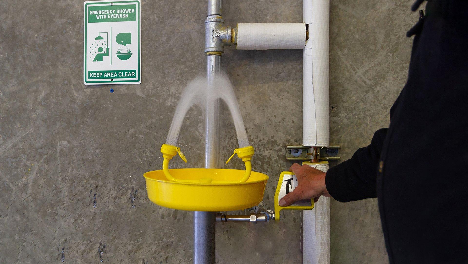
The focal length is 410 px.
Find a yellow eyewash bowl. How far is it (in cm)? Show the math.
Position in the image: (206, 185)
Opposite edges: (146, 183), (265, 186)
Apparent span = sqrt((265 - 146)^2 + (186 - 183)^2) = 119 px
True span: about 24.7 cm
Depth = focal length * true span / apparent span = 410 * 24.7 / 119 = 85.1 cm
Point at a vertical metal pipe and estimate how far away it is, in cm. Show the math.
Position in the image: (212, 115)
Opposite edges: (212, 167), (213, 55)
Apparent span = sqrt((213 - 212)^2 + (167 - 55)^2) = 112 px
True span: about 29.5 cm
Depth = focal length * true span / apparent span = 410 * 29.5 / 112 = 108.0 cm
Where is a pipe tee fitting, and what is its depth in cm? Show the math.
Position in the image: (216, 35)
Opposite edges: (216, 15), (216, 54)
Apparent span = 54 - 15 = 39 px
True span: about 10.2 cm
Depth = focal length * true span / apparent span = 410 * 10.2 / 39 = 107.2 cm
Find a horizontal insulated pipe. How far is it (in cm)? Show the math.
Position in the image: (271, 36)
Opposite edges: (235, 37), (304, 35)
Apparent span = sqrt((304 - 235)^2 + (37 - 35)^2) = 69 px
True span: about 18.0 cm
Depth = focal length * true span / apparent span = 410 * 18.0 / 69 = 107.0 cm
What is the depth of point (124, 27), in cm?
117.7
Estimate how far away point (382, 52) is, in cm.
112.8
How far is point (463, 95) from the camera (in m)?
0.61
